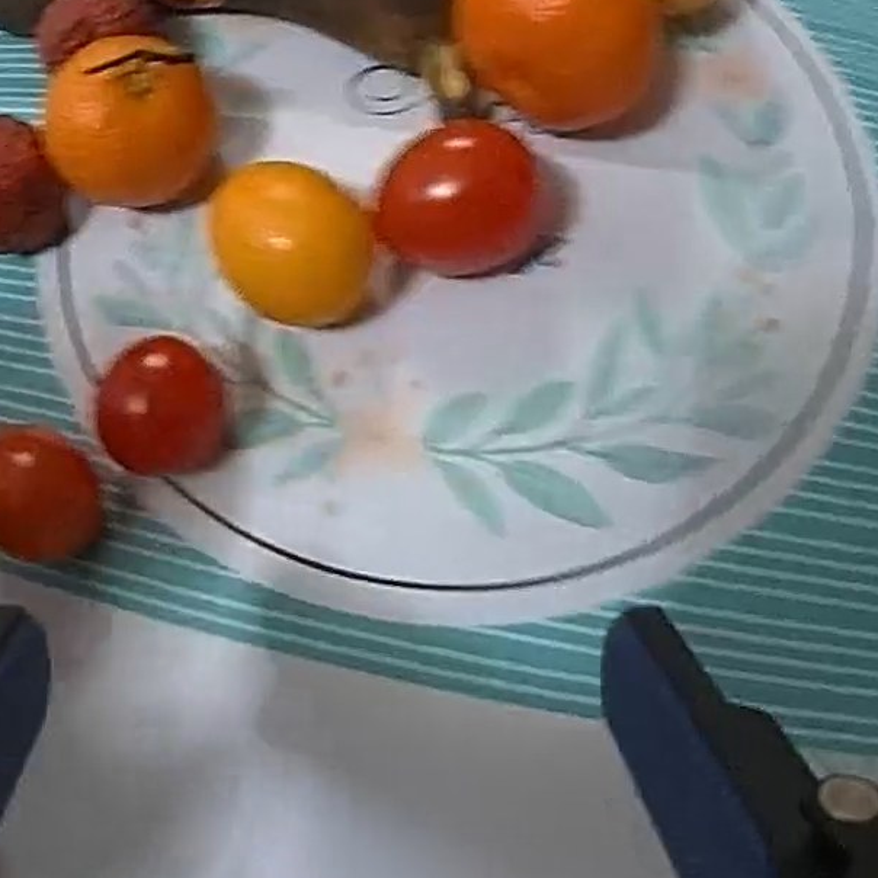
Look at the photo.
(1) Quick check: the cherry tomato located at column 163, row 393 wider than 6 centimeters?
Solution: No.
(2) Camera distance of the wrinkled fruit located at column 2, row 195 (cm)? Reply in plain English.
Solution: I'd say 18.7 centimeters.
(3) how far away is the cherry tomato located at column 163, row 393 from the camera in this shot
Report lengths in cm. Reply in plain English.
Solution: Maybe 16.5 centimeters.
